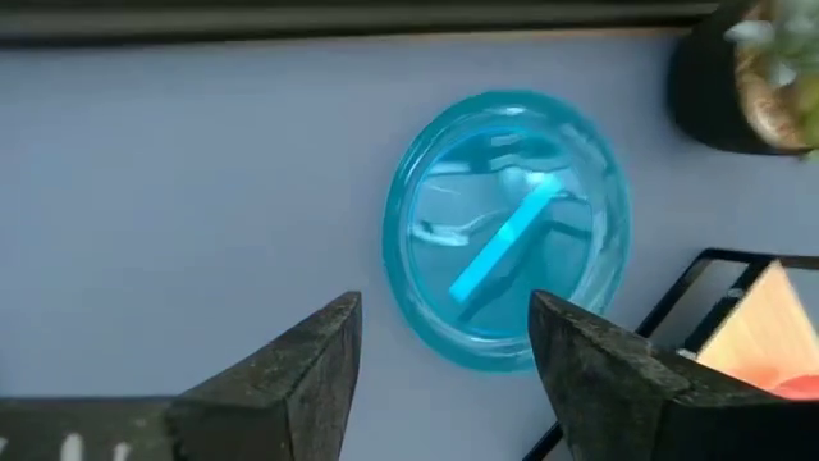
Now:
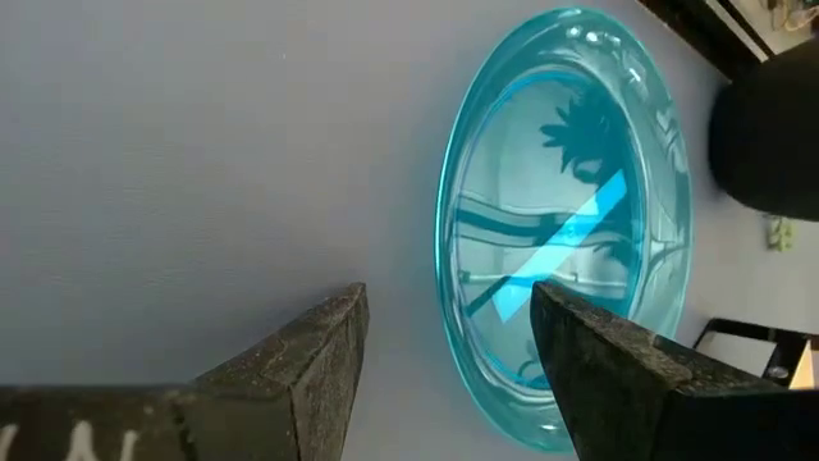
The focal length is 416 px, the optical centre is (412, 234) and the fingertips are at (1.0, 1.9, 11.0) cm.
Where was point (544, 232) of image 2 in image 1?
[490, 230]
